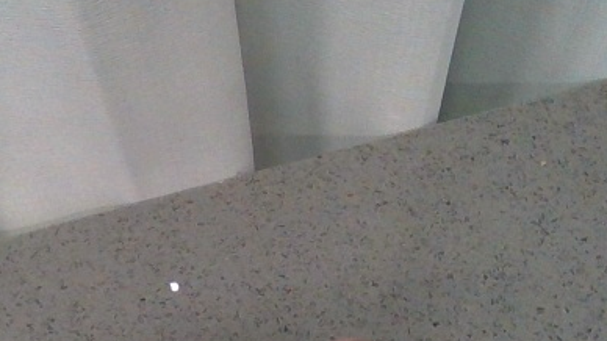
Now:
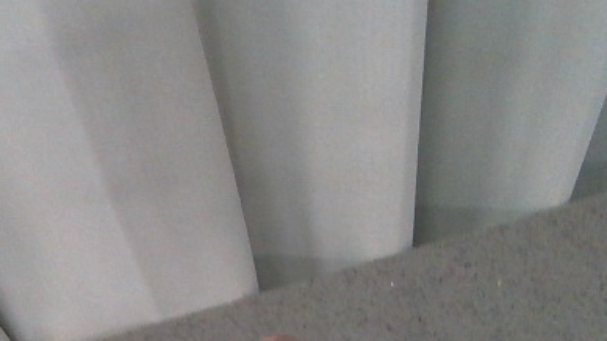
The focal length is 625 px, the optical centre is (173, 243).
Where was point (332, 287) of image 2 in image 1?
[344, 165]
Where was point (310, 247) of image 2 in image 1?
[318, 120]
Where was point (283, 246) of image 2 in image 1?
[286, 117]
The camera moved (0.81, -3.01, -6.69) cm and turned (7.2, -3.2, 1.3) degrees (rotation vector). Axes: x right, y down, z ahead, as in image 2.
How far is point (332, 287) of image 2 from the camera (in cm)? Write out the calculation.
In image 1: (344, 165)
Lens distortion: small
With the camera's turn undone = (344, 165) rotated by (-7.2, 3.2, -1.3) degrees = (380, 239)
Parallax in x = 380 - 332 = 48 px
Pixels from centre = 380 - 173 = 207 px
Depth = (focal length * move right - pixels from centre * move ahead) / parallax = (625 * 0.81 - 207 * (-6.69)) / 48 = (506.25 - (-1384.83)) / 48 = 1891.08 / 48 = 39.4 cm
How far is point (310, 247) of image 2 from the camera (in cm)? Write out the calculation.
In image 1: (318, 120)
Lens distortion: small
With the camera's turn undone = (318, 120) rotated by (-7.2, 3.2, -1.3) degrees = (351, 195)
Parallax in y = 195 - 247 = -52 px
Pixels from centre = 195 - 243 = -48 px
Depth = (focal length * move down - pixels from centre * move ahead) / parallax = (625 * (-3.01) - (-48) * (-6.69)) / (-52) = (-1881.25 - 321.12) / (-52) = -2202.37 / (-52) = 42.4 cm
